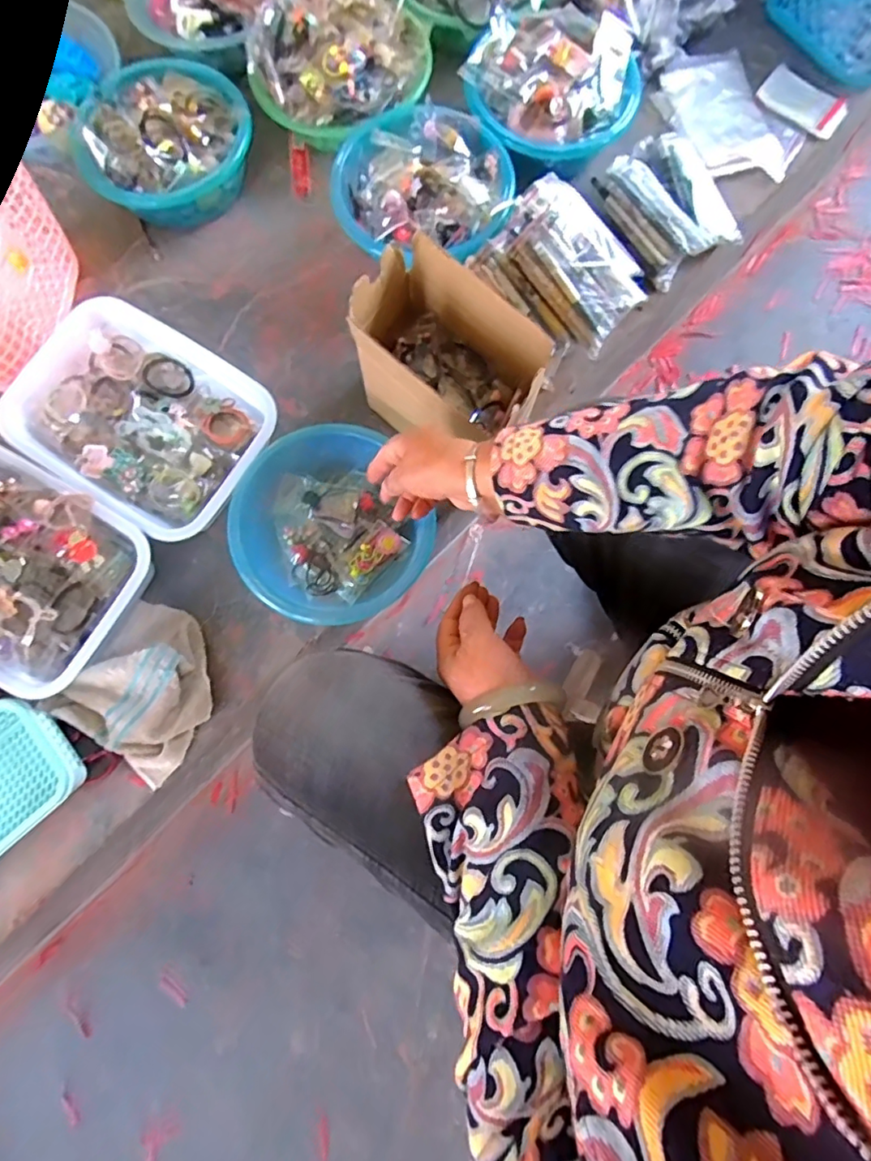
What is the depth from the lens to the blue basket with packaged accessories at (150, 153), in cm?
72.6
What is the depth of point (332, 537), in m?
0.602
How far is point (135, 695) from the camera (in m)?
0.595
